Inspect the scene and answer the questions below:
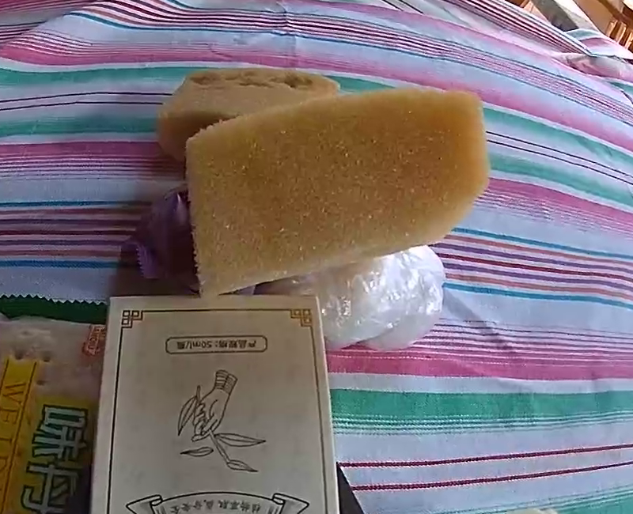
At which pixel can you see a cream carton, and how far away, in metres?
(215, 506), 0.082 metres

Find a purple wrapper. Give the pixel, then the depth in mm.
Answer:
(164, 233), 150 mm

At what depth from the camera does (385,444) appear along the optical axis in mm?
152

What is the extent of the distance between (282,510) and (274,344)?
0.119ft

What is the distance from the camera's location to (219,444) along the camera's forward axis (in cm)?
8.9

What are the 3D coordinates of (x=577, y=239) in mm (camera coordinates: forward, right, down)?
(238, 142, -15)

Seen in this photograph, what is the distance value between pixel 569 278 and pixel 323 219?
17.2 cm

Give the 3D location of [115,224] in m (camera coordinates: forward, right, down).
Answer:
(0.180, -0.078, -0.015)

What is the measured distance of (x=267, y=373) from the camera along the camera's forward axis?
101 millimetres

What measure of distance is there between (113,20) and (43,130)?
0.104 m

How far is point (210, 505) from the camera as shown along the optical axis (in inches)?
3.24

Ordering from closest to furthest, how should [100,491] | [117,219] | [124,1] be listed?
[100,491]
[117,219]
[124,1]

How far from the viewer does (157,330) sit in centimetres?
10.3

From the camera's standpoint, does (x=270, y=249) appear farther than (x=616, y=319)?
No

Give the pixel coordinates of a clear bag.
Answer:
[385,292]

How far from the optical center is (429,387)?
16.8 centimetres

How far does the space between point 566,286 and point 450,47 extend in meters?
0.200

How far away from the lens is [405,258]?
0.518ft

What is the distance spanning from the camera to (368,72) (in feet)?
0.918

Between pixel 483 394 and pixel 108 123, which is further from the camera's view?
pixel 108 123
